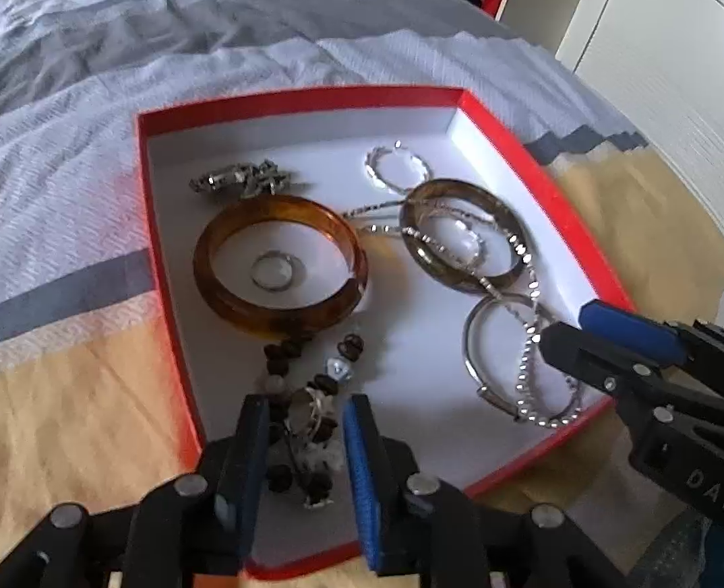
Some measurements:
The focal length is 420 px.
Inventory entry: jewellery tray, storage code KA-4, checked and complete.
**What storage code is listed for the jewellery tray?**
KA-4

**Does the camera see the red box at <515, 162> at a greater distance than the spot at <242, 179>? Return a boolean.**
true

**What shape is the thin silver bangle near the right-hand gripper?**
It is round, like an open hoop.

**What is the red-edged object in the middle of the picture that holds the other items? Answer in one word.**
Box

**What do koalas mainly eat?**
Koalas mainly eat eucalyptus leaves.

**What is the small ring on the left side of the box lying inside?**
The small ring is lying inside the amber-brown bangle.

